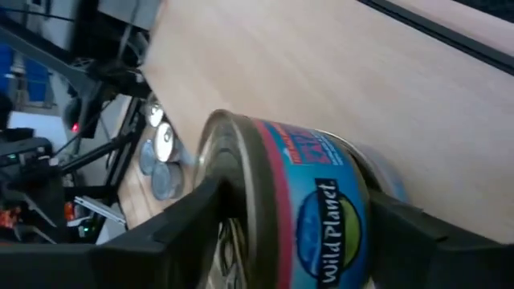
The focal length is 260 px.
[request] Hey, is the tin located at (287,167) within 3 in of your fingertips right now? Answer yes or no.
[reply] Yes
